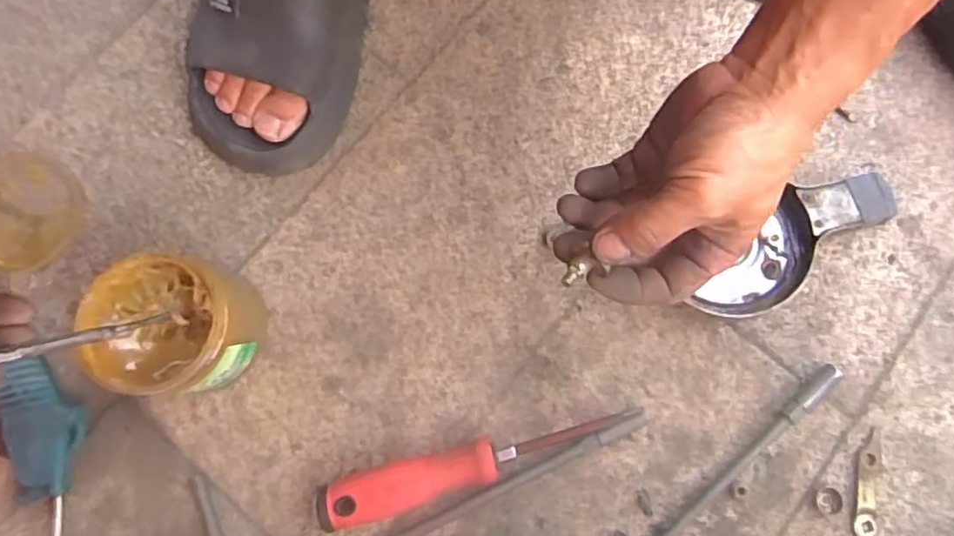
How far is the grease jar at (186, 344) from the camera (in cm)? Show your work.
Opposite edges: (73, 324), (267, 324)
Actual size ≈ 12.4 cm
Size in pixels = 267 − 73 = 194 px
Focal length ≈ 660 px
Depth = focal length × actual size / size in pixels = 660 × 12.4 / 194 = 42.2 cm
